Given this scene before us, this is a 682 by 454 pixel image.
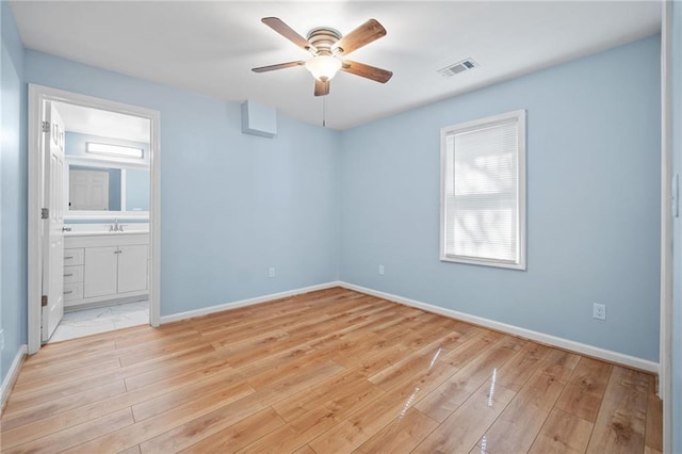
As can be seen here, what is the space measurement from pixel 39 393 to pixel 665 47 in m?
3.79

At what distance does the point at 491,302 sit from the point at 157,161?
3.76 metres

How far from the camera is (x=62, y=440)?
147 cm

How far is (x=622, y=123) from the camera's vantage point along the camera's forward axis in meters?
2.29

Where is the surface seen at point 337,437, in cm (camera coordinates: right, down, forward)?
(-2, 109, 151)

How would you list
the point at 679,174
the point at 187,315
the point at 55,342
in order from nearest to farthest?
the point at 679,174 < the point at 55,342 < the point at 187,315

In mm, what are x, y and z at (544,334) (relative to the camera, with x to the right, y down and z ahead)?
(1862, 982, 2686)

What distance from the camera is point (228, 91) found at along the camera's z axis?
327 centimetres

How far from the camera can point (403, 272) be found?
3906 mm

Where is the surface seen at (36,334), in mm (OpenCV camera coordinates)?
(-2534, 892, 2439)

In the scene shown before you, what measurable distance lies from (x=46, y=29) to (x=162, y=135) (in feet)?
3.58

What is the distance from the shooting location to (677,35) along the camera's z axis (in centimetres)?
99

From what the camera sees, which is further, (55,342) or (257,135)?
(257,135)

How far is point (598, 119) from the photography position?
2.40m

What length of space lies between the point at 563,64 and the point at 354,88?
6.27ft

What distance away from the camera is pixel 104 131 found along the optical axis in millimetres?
4156

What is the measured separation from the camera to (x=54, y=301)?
2865 millimetres

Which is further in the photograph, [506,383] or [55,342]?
[55,342]

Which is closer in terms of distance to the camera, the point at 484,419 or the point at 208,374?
the point at 484,419

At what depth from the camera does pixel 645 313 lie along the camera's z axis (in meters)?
2.21

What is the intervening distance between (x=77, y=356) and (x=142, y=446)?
1.51 metres

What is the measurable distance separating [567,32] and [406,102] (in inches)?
65.1

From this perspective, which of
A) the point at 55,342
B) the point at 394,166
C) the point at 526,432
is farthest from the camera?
the point at 394,166
